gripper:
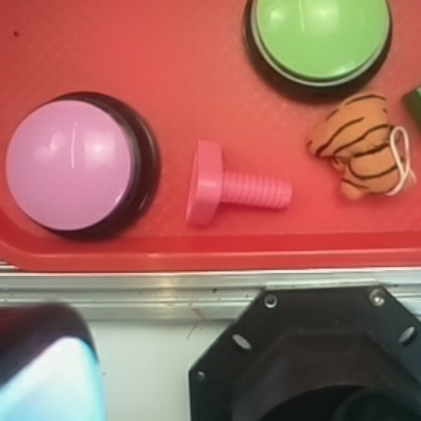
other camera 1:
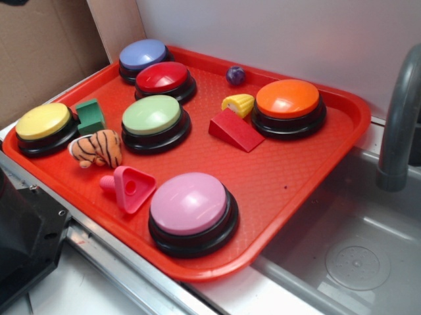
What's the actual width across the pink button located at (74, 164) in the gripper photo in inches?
The pink button located at (74, 164) in the gripper photo is approximately 2.8 inches in width.
